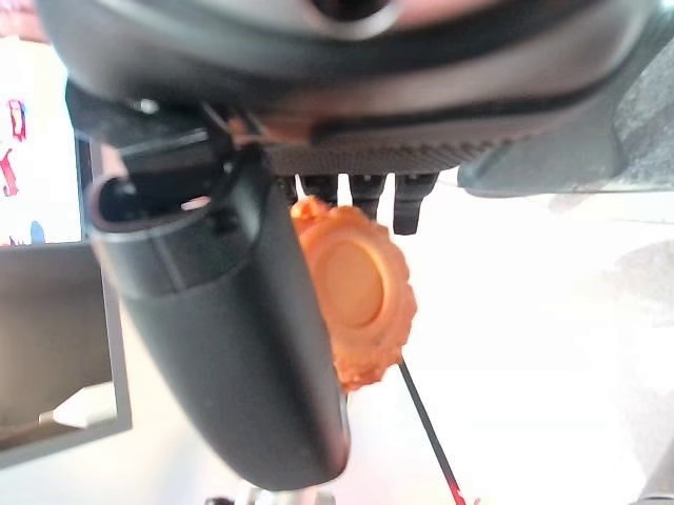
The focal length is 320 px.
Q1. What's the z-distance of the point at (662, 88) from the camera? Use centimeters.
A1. 26.4 cm

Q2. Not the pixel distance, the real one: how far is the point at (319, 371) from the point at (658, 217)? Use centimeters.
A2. 67.6 cm

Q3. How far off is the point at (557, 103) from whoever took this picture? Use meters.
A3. 0.052 m

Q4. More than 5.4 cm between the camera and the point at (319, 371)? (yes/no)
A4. yes

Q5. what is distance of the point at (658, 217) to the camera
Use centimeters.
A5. 49.8 cm

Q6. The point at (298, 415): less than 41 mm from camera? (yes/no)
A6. no

